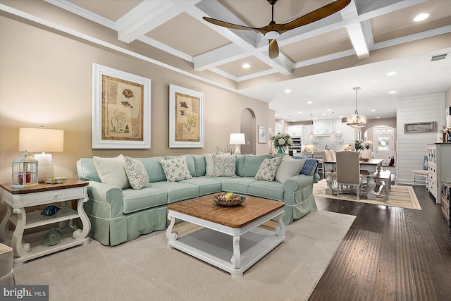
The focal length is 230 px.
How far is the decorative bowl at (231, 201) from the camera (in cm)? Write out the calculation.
Edge pixels: (212, 199), (245, 199)
Actual size ≈ 36.0 cm
Size in pixels = 245 - 212 = 33 px
Depth = focal length · actual size / size in pixels = 230 · 36.0 / 33 = 250.9 cm
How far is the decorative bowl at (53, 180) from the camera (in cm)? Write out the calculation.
Edge pixels: (43, 181), (66, 180)
Actual size ≈ 25.2 cm
Size in pixels = √((66 - 43)² + (181 - 180)²) = 23 px
Depth = focal length · actual size / size in pixels = 230 · 25.2 / 23 = 252.0 cm
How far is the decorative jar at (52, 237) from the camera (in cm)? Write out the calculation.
Edge pixels: (52, 227), (52, 246)
Actual size ≈ 19.9 cm
Size in pixels = 246 - 227 = 19 px
Depth = focal length · actual size / size in pixels = 230 · 19.9 / 19 = 240.9 cm
